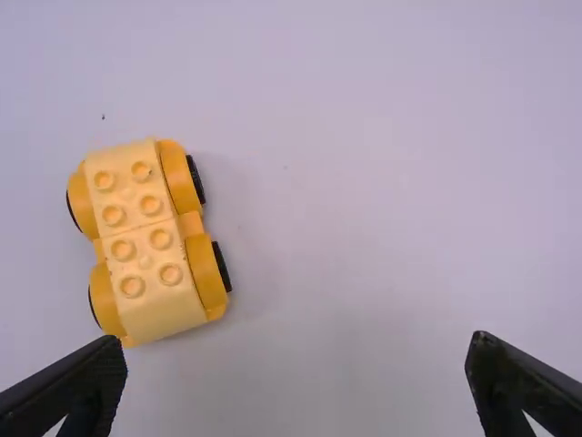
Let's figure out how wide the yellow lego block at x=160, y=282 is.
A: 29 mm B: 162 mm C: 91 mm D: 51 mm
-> D
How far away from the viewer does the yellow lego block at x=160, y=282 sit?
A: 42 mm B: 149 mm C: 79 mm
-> B
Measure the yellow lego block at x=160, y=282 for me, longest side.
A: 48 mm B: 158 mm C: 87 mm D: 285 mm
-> C
